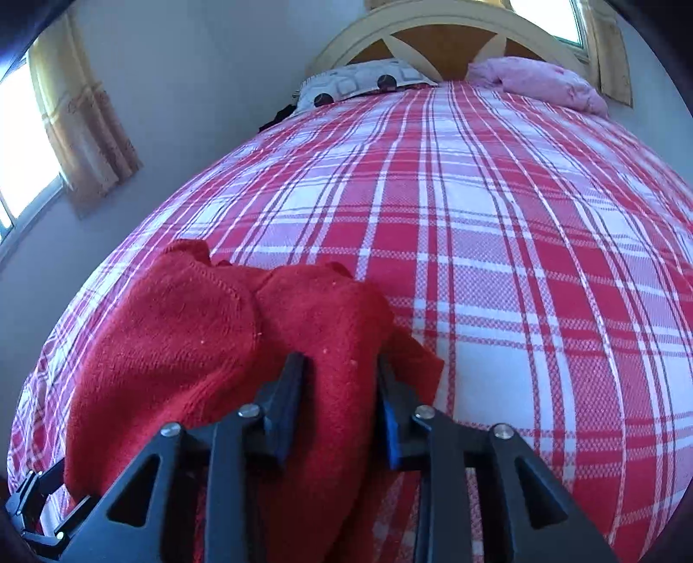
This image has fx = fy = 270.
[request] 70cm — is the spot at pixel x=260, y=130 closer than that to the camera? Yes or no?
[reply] No.
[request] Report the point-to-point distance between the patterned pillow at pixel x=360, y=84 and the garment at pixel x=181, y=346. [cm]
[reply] Close to 113.7cm.
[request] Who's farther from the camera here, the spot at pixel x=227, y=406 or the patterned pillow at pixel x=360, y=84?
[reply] I'd go with the patterned pillow at pixel x=360, y=84.
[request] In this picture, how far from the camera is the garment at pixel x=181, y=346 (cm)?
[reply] 11.8cm or so.
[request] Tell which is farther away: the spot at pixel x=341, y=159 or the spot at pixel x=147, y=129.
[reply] The spot at pixel x=147, y=129 is farther.
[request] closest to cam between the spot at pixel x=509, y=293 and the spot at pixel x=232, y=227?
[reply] the spot at pixel x=509, y=293
